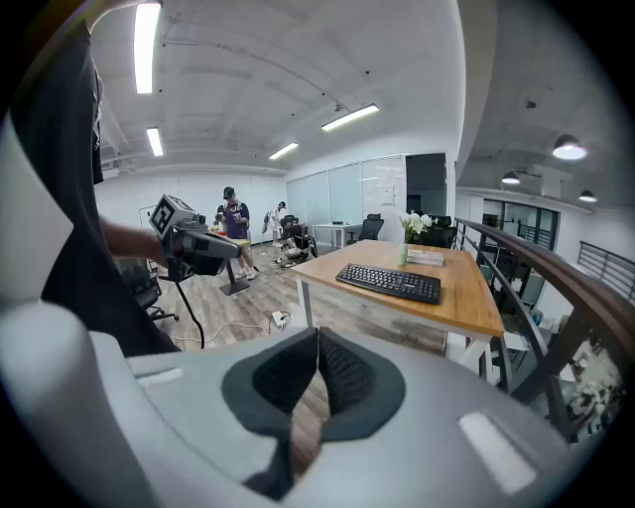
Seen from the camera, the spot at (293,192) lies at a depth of 5.5 meters.
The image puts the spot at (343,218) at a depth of 4.2 meters.
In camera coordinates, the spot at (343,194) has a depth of 4.1 meters.
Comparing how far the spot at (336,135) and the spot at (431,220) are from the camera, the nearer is the spot at (431,220).
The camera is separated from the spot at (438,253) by 0.8 meters.
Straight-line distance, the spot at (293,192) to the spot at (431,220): 5.5 meters.
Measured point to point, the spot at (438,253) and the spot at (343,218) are 3.5 meters apart.
